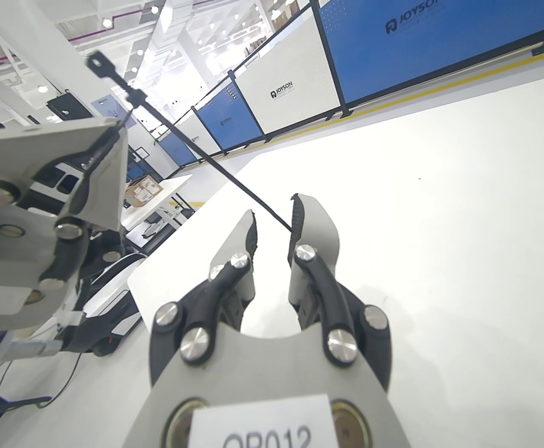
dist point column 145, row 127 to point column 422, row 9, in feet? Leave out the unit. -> 14.6
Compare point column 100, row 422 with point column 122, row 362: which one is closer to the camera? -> point column 100, row 422
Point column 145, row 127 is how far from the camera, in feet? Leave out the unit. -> 12.5
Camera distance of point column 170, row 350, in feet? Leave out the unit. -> 0.2
